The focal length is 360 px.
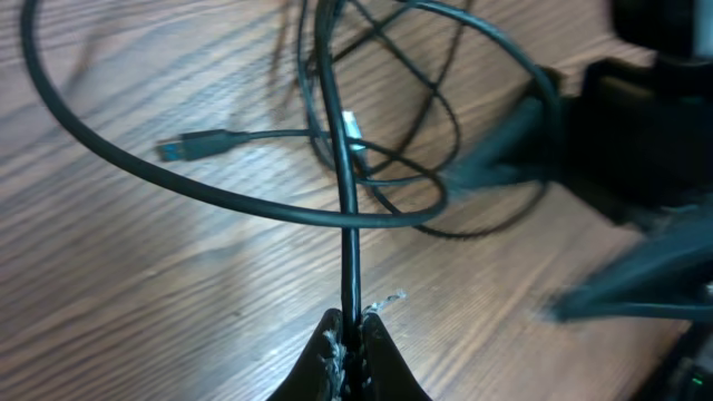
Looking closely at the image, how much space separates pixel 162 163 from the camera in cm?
20.3

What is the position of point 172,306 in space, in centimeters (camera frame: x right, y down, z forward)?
(-10.5, 6.0, 20.5)

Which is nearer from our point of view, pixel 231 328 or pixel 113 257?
pixel 113 257

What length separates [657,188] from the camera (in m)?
0.159

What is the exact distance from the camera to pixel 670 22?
0.422 feet

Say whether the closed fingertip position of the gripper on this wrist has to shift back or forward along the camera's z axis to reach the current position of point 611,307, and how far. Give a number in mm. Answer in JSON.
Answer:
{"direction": "forward", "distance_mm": 39}

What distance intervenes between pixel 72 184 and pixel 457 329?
276 mm

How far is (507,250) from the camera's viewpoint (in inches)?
12.47

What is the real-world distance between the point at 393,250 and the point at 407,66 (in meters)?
0.139

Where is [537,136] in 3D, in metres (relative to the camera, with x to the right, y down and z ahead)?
(0.095, -0.034, 0.191)

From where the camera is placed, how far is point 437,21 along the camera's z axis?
286 mm

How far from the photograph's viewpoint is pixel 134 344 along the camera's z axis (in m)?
0.197

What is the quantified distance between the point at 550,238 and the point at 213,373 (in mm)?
305

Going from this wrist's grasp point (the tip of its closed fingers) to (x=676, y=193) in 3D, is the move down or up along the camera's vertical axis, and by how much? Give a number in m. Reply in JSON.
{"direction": "up", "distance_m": 0.037}

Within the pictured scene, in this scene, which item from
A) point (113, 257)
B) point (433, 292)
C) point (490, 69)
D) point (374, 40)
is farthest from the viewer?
point (490, 69)

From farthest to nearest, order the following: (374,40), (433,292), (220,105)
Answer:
1. (433,292)
2. (374,40)
3. (220,105)

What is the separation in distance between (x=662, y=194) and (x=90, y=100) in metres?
0.281

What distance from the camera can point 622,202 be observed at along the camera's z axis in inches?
6.93

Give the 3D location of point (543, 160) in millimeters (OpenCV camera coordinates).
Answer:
(104, -23, 202)

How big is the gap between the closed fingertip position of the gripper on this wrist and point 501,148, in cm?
13.4

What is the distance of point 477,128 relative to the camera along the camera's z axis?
30.2 cm

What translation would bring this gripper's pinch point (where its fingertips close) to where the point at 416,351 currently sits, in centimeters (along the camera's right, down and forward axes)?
(4.6, 8.1, 18.0)

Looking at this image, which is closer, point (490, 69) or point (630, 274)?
point (630, 274)

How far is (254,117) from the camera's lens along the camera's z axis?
0.225 m

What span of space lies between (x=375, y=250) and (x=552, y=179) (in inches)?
4.81

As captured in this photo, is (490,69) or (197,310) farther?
(490,69)

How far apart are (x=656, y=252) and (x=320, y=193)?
0.177m
